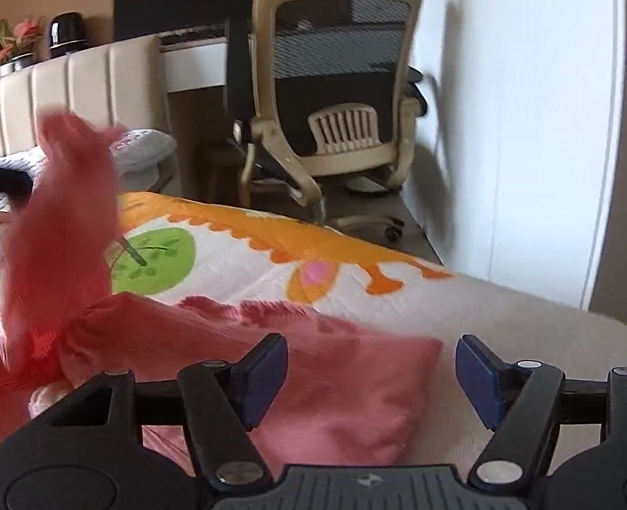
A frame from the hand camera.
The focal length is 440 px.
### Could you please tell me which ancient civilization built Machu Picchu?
The Inca

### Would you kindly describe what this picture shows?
Black gripper fingers are in front of reddish-pink fabric on a bed with a colorful patterned cover, with a mesh-backed office chair, a desk and a pale headboard behind.

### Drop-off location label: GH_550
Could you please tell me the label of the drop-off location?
The drop-off location label is GH_550.

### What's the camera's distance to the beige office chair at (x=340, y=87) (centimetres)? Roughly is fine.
112 cm

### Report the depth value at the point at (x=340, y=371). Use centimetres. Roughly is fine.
25 cm

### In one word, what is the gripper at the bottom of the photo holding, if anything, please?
Nothing

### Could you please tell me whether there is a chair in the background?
Yes, there is a chair in the background.

